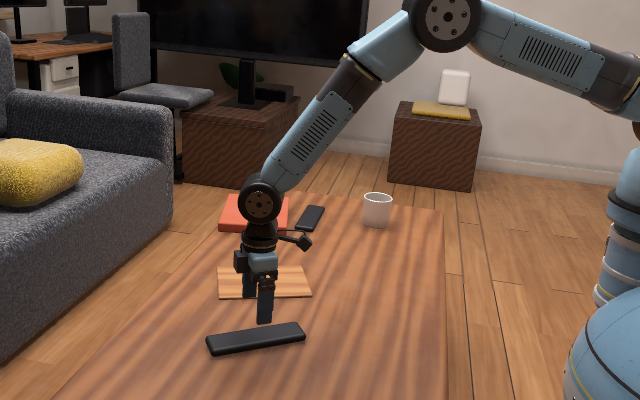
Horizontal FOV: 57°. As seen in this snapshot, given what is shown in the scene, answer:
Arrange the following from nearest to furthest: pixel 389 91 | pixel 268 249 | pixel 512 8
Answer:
pixel 268 249 → pixel 512 8 → pixel 389 91

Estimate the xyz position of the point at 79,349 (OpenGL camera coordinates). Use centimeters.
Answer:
(-78.7, -48.9, -192.9)

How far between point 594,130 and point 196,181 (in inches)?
110.88

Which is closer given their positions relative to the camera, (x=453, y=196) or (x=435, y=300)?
(x=435, y=300)

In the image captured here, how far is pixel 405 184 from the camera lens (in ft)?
12.74

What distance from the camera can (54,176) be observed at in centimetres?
205.7

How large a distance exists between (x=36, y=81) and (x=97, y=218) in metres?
1.18

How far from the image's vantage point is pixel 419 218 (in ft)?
6.38

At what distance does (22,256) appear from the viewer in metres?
1.81

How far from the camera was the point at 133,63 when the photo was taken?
350.0 cm

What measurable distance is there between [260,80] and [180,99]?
122.8cm

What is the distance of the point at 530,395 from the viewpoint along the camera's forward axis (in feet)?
6.20

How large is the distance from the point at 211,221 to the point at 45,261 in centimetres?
115.9

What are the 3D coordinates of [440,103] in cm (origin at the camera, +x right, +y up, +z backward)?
(82.7, 66.2, -404.4)

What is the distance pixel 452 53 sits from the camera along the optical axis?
13.879ft

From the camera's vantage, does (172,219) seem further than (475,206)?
No

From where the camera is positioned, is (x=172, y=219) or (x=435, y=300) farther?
(x=172, y=219)

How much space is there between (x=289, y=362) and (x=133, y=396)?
0.29m

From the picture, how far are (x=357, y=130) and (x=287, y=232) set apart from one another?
2889 mm

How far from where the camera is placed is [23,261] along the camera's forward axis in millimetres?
1820

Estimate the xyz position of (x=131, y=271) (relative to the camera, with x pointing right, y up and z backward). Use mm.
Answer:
(-787, -298, -2460)

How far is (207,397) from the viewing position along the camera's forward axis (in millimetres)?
1030

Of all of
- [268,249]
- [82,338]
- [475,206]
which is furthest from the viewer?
[475,206]
